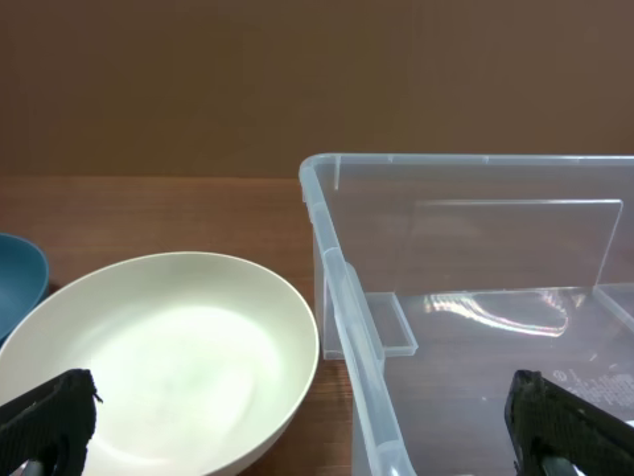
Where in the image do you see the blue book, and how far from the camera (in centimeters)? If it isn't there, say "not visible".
not visible
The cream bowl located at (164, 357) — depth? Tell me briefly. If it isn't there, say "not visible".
It's roughly 32.0 cm from the lens.
